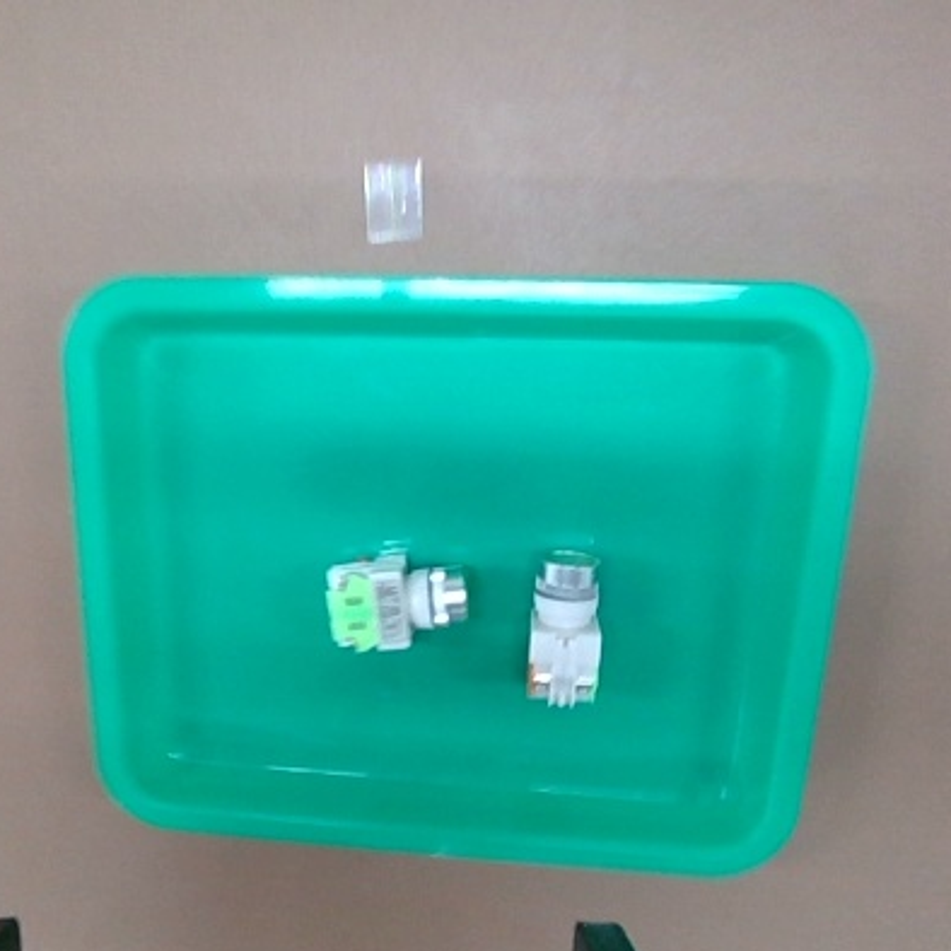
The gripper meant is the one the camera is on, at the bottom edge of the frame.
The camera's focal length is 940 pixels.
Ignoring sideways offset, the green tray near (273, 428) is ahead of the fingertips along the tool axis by 28 cm.
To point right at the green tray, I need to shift 3 cm to the left and 11 cm up.
